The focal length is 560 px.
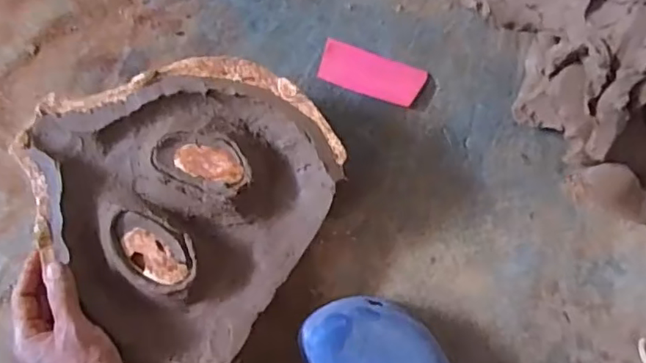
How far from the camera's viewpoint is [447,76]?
60.6cm

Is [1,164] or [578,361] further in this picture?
[578,361]

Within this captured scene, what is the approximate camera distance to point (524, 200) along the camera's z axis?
1.977 feet

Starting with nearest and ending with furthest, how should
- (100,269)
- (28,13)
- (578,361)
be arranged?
(100,269) < (28,13) < (578,361)

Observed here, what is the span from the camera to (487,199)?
596 millimetres

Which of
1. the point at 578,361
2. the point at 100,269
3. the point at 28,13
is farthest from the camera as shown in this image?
the point at 578,361

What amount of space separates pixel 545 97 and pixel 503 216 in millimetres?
128

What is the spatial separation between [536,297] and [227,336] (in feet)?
1.038

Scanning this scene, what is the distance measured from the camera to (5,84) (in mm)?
521

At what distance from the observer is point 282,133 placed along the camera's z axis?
51.3cm

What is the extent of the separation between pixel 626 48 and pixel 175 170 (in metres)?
0.410

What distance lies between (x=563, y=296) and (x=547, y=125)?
0.177m

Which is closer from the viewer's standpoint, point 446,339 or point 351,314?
point 351,314

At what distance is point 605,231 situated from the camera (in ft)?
2.008

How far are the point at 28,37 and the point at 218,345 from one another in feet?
1.154

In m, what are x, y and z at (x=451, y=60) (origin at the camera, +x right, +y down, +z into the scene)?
(0.136, -0.130, 0.608)

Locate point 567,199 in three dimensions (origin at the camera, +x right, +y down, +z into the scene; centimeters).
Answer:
(25.4, 1.8, 61.0)

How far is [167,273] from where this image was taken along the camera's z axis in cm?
48.0

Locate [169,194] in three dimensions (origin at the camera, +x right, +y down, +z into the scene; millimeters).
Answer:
(-140, 12, 495)

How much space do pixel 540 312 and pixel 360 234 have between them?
0.653ft

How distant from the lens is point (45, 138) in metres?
0.482

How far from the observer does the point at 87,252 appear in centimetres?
48.0

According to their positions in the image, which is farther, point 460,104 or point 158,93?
point 460,104
